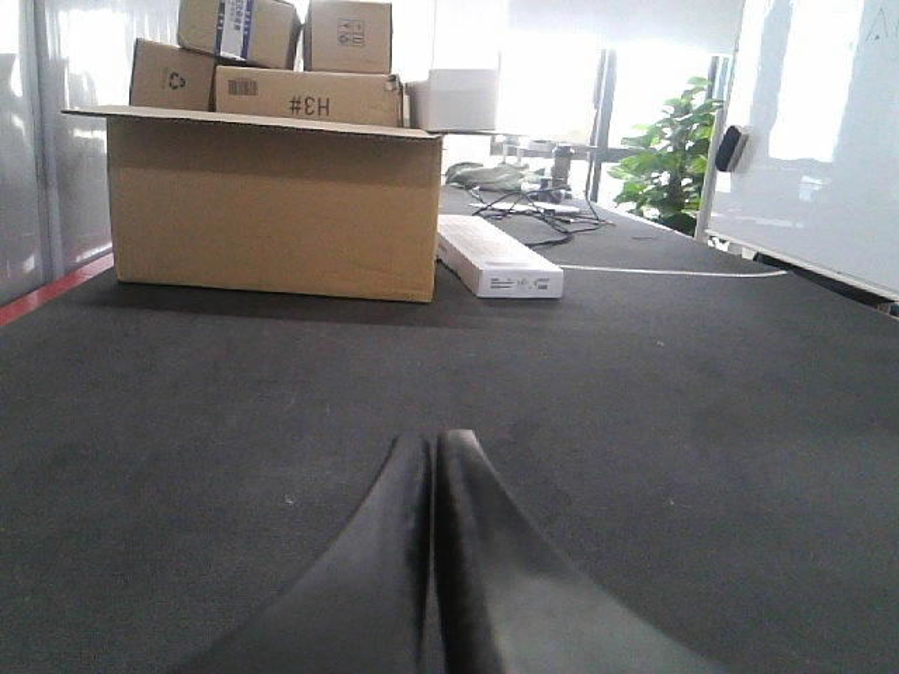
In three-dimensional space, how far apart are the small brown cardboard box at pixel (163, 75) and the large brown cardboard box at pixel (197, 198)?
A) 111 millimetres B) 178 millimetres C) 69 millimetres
B

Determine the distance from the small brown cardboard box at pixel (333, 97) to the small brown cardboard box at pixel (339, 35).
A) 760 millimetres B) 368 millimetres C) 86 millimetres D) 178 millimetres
C

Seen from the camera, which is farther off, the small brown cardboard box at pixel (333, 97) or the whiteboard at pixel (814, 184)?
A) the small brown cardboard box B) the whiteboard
B

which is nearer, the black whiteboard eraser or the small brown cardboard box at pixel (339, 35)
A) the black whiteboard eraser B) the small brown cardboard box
B

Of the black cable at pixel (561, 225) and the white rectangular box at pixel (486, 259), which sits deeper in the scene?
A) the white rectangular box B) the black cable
B

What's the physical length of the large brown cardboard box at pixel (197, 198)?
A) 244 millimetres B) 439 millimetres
B

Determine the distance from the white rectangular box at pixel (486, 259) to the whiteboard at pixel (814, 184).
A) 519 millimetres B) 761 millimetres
B

